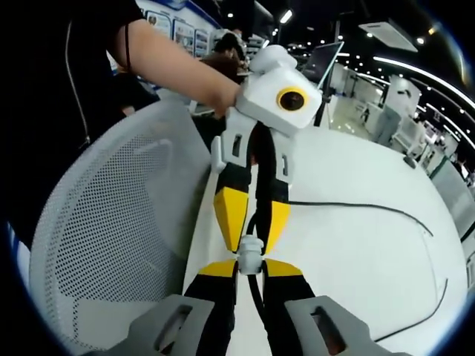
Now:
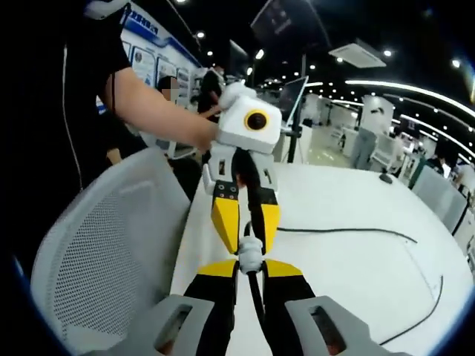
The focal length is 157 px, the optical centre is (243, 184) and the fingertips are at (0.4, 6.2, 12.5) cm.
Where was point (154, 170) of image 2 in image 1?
[173, 127]
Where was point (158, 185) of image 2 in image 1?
[178, 144]
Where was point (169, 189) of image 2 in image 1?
[190, 147]
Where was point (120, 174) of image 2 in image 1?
[132, 129]
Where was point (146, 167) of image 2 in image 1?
[164, 122]
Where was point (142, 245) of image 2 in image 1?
[158, 210]
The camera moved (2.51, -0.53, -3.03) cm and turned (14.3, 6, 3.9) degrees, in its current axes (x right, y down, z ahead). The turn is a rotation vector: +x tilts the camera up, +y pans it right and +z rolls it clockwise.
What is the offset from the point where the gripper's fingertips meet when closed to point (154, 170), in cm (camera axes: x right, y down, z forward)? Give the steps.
In image 1: (173, 127)
Lens distortion: too large to triangulate
Depth by eye ~ 28.6 cm
Right of the camera ~ -18.4 cm
Down from the camera ~ -2.8 cm
Offset = (right, down, depth) - fingertips = (-18.4, -2.8, 28.6) - (0.4, 6.2, 12.5) = (-18.8, -9.0, 16.1) cm
Between the fingers? no
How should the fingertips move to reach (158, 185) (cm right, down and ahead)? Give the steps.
In image 1: (178, 144)
Lens distortion: small
With the camera's turn undone = (178, 144) rotated by (-14.3, -6, -3.9) degrees = (159, 188)
Disparity in y = 188 - 185 = 3 px, too small to triangulate
Depth by eye ~ 28.8 cm
Right of the camera ~ -17.3 cm
Down from the camera ~ 0.4 cm
Offset = (right, down, depth) - fingertips = (-17.3, 0.4, 28.8) - (0.4, 6.2, 12.5) = (-17.7, -5.8, 16.3) cm
Between the fingers? no
